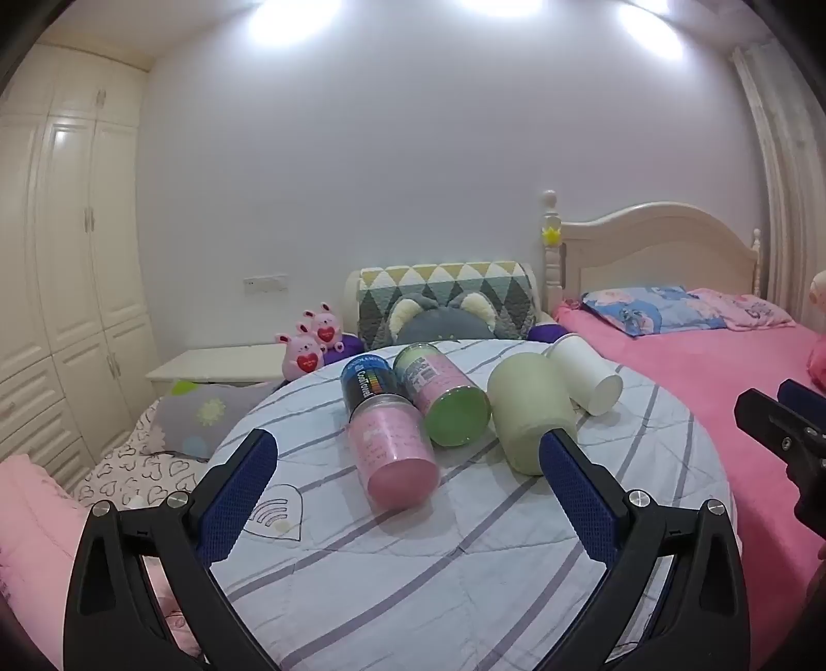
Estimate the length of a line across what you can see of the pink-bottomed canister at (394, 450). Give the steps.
True size: about 5.8 cm
Edge pixels: (355, 463), (429, 440)
Size in pixels = sqrt((429 - 355)^2 + (463 - 440)^2) = 77 px
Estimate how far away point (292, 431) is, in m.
0.328
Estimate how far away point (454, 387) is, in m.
0.272
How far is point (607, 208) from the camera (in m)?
1.153
